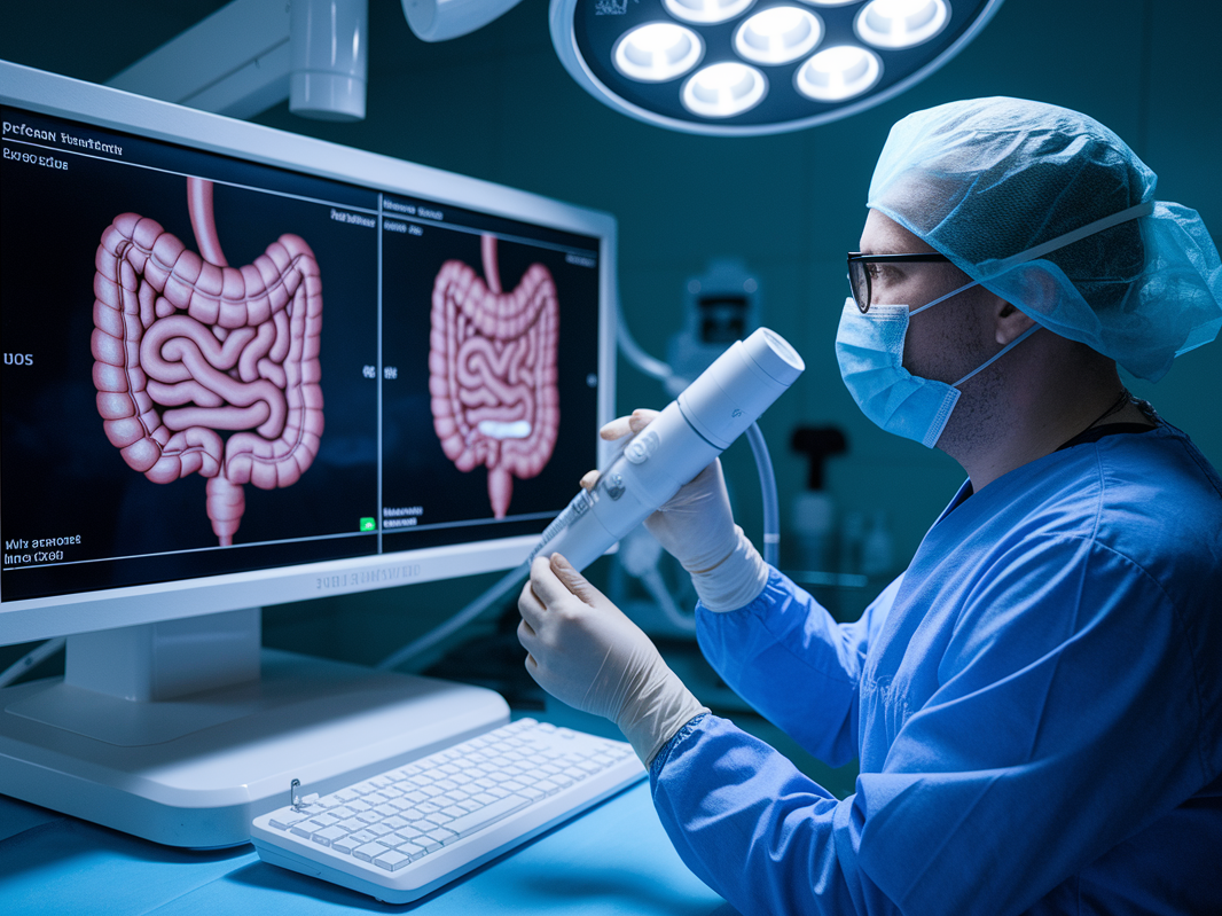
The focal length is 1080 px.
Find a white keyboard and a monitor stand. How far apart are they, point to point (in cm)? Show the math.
White keyboard: at (445, 811), depth ≈ 68.4 cm
Monitor stand: at (197, 731), depth ≈ 74.8 cm
Gap in the image plane ≈ 18.6 cm
Depth gap = 74.8 − 68.4 = 6.4 cm
Straight-line distance = √(gap in the image plane² + depth gap²) = √(18.6² + 6.4²) = 19.7 cm
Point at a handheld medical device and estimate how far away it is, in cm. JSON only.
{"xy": [675, 448], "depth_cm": 74.6}
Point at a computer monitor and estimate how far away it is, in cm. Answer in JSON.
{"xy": [225, 430], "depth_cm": 75.8}
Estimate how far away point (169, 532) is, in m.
0.728
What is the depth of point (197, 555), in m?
0.744
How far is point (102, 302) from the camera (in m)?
0.687
